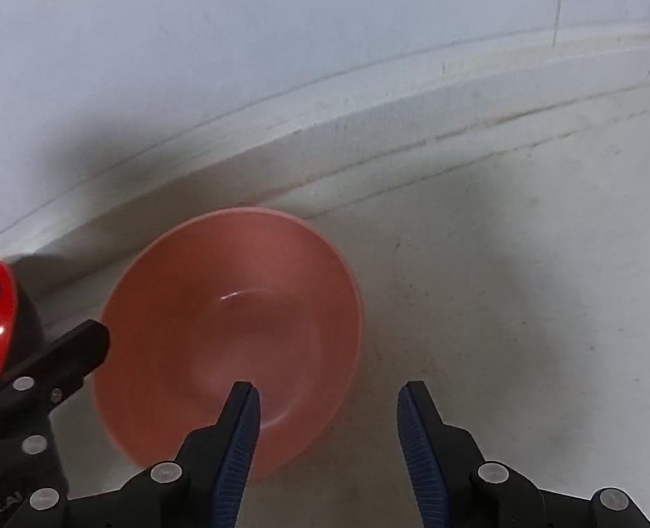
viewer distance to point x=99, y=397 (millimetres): 155
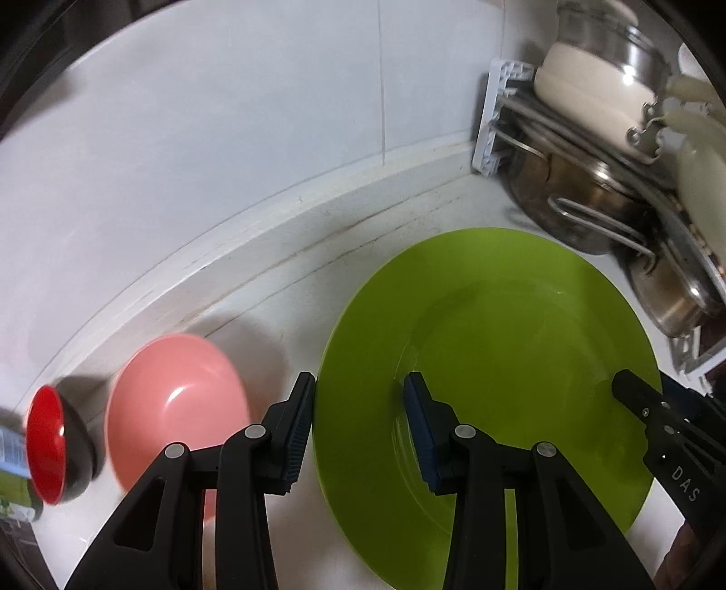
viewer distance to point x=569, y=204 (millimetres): 177
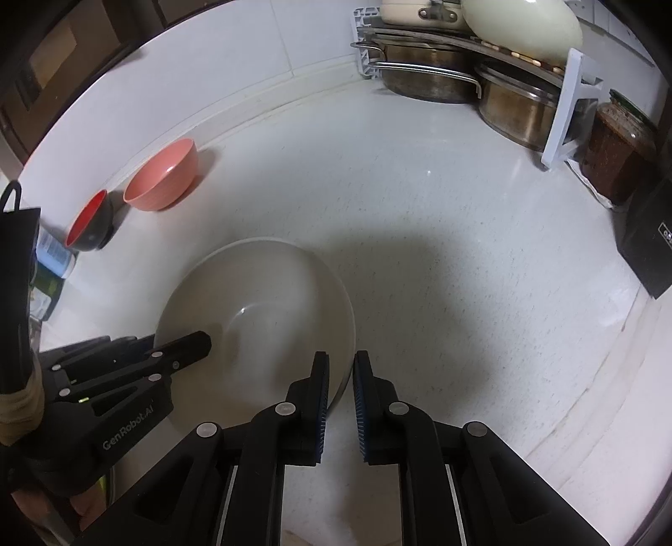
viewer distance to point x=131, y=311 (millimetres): 209
